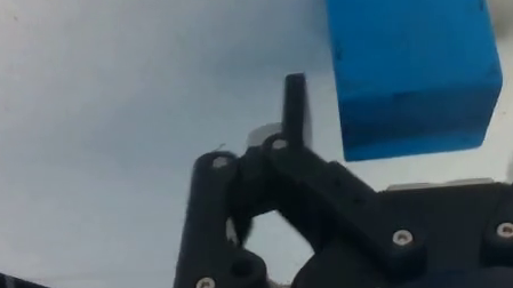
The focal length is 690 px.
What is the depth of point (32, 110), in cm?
29.6
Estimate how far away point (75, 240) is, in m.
0.452
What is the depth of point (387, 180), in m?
0.395
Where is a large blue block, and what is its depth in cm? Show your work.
Pixel: (416, 58)
Edge pixels: (333, 66), (494, 47)
Apparent size = √((494 − 333)² + (66 − 47)²) = 162 px
True size ≈ 4.9 cm
Depth = focal length × true size ÷ apparent size = 690 × 4.9 ÷ 162 = 20.9 cm
